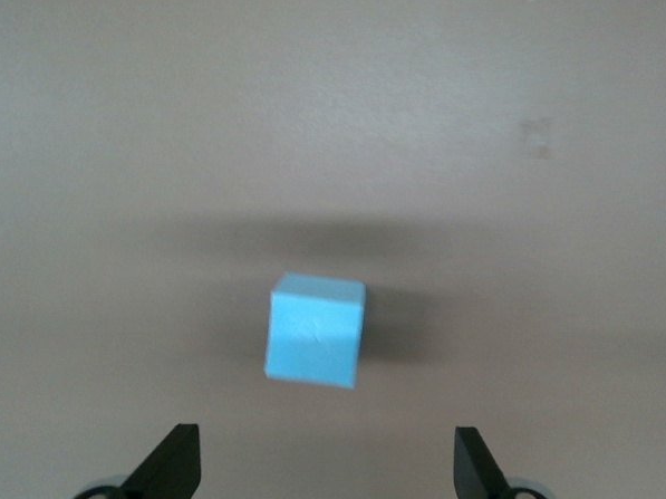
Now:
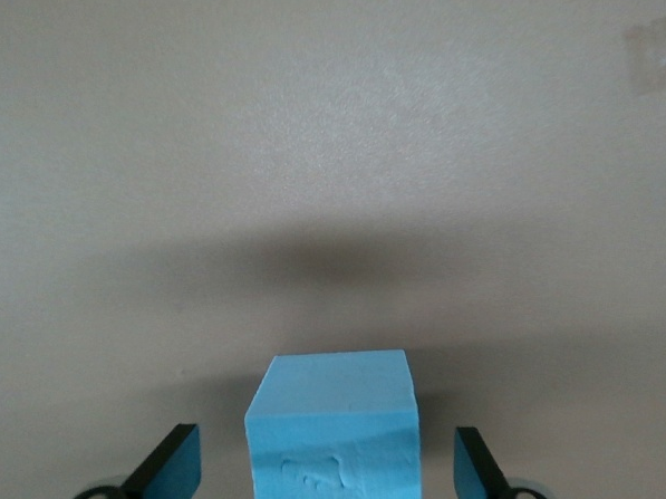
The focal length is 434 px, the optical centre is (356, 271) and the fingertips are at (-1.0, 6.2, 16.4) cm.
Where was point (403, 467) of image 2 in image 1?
[349, 336]
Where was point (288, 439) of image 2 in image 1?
[295, 305]
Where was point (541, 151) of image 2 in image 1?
[467, 181]
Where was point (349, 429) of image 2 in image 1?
[324, 309]
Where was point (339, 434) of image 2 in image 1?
[318, 311]
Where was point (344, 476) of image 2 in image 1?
[318, 335]
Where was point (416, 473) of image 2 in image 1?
[356, 341]
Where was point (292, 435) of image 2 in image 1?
[298, 304]
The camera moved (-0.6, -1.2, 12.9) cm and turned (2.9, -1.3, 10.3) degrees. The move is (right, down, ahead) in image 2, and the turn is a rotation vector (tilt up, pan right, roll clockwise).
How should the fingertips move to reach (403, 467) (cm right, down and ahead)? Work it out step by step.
Match in image 1: (349, 336)
Lens distortion: small
With the camera's turn undone = (349, 336) rotated by (-2.9, 1.3, -10.3) degrees = (373, 358)
Disparity in y = 358 - 467 = -109 px
Pixels from centre = 358 - 271 = 87 px
Depth = (focal length * move down - pixels from centre * move ahead) / disparity = (434 * (-1.2) - 87 * 12.9) / (-109) = (-520.8 - 1122.3) / (-109) = -1643.1 / (-109) = 15.1 cm
Right of the camera = (x - centre x) * depth / focal length = (403 - 356) * 15.1 / 434 = 1.6 cm
Down from the camera = (y - centre y) * depth / focal length = (467 - 271) * 15.1 / 434 = 6.8 cm
Offset = (right, down, depth) - fingertips = (1.6, 6.8, 15.1) - (-1.0, 6.2, 16.4) = (2.6, 0.6, -1.3) cm
Between the fingers? maybe
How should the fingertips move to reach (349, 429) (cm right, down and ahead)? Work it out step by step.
Match in image 1: (324, 309)
Lens distortion: small
With the camera's turn undone = (324, 309) rotated by (-2.9, 1.3, -10.3) degrees = (343, 335)
Disparity in y = 335 - 429 = -94 px
Pixels from centre = 335 - 271 = 64 px
Depth = (focal length * move down - pixels from centre * move ahead) / disparity = (434 * (-1.2) - 64 * 12.9) / (-94) = (-520.8 - 825.6) / (-94) = -1346.4 / (-94) = 14.3 cm
Right of the camera = (x - centre x) * depth / focal length = (349 - 356) * 14.3 / 434 = -0.2 cm
Down from the camera = (y - centre y) * depth / focal length = (429 - 271) * 14.3 / 434 = 5.2 cm
Offset = (right, down, depth) - fingertips = (-0.2, 5.2, 14.3) - (-1.0, 6.2, 16.4) = (0.8, -1.0, -2.1) cm
Between the fingers? maybe
